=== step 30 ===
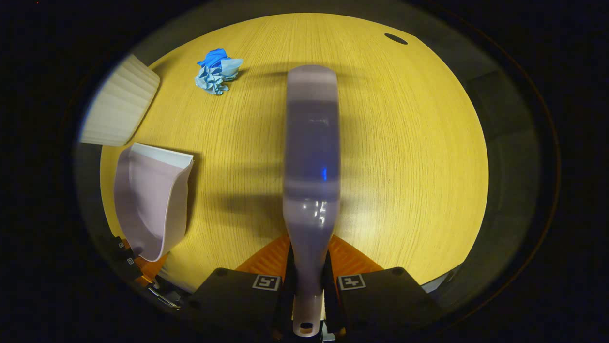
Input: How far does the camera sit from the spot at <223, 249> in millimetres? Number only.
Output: 144
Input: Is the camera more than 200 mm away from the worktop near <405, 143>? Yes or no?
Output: no
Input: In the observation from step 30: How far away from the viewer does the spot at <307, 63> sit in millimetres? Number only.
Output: 145
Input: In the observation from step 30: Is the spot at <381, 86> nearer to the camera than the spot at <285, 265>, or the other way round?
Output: spot at <285, 265>
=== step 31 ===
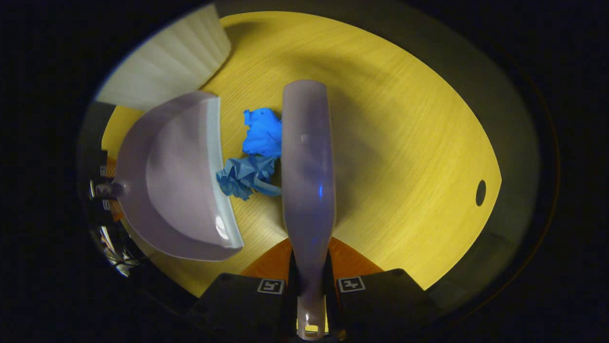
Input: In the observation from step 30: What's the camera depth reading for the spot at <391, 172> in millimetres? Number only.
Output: 141
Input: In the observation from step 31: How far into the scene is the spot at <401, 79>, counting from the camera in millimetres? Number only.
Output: 128
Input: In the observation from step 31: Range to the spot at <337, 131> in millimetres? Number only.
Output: 137
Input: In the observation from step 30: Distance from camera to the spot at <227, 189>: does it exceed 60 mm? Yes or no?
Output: yes
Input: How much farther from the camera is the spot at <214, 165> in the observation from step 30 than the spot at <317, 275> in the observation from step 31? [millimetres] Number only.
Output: 63
